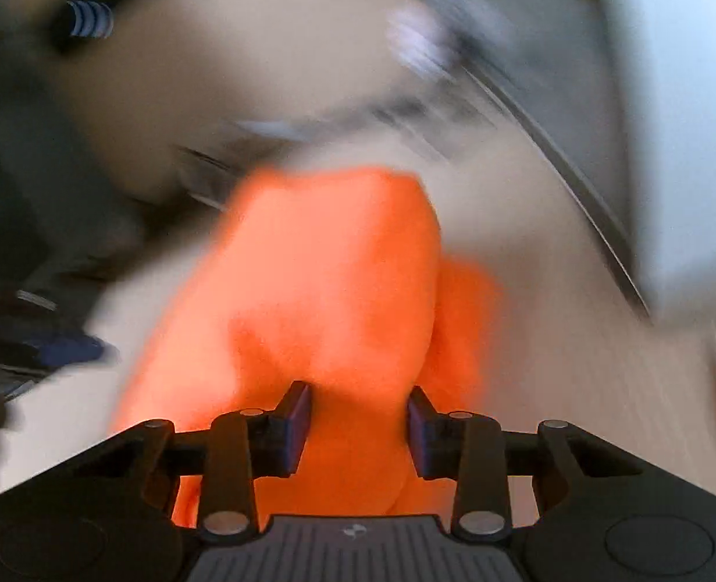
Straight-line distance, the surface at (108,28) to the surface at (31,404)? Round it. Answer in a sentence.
Measured point to point, the surface at (108,28) and the surface at (31,404) are 56 cm apart.
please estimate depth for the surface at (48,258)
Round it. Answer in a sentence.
From the lens, the surface at (48,258) is about 54 cm away.
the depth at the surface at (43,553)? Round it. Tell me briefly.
The surface at (43,553) is at a depth of 5 cm.
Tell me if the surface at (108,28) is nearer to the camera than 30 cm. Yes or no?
No.
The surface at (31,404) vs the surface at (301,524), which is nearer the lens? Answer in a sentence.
Looking at the surface at (31,404) and the surface at (301,524), what sits nearer the lens is the surface at (301,524).
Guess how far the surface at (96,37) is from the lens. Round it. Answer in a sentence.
From the viewpoint of this photo, the surface at (96,37) is 57 cm away.
